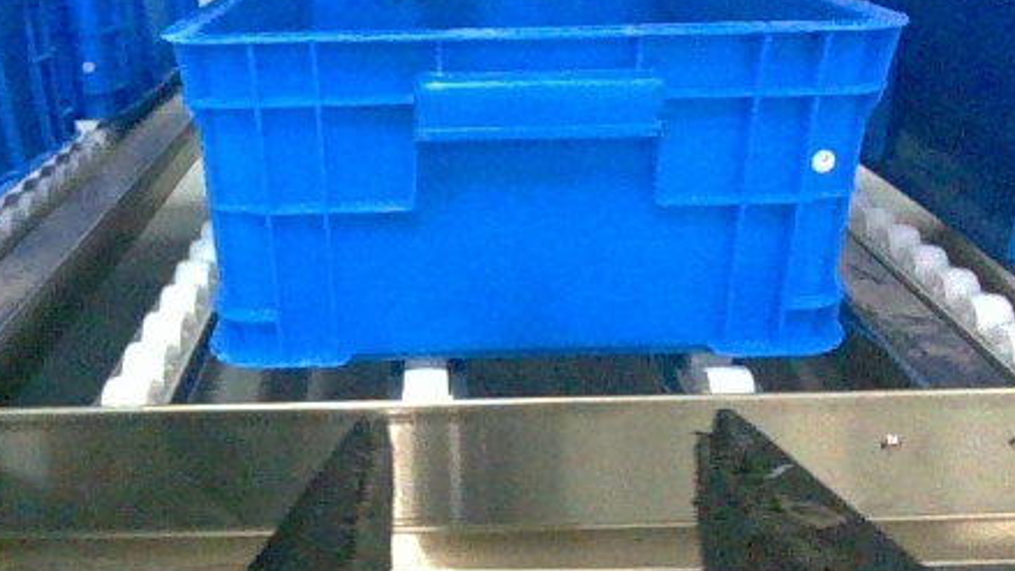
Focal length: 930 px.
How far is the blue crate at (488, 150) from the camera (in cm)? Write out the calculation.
True size ≈ 29.0 cm
Edges: (207, 157), (861, 141)
Size in the image = √((861 - 207)² + (157 - 141)²) = 654 px
Depth = focal length · true size / size in the image = 930 · 29.0 / 654 = 41.2 cm
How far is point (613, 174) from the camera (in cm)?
41.3
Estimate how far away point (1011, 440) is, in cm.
40.8
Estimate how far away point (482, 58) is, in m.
0.385
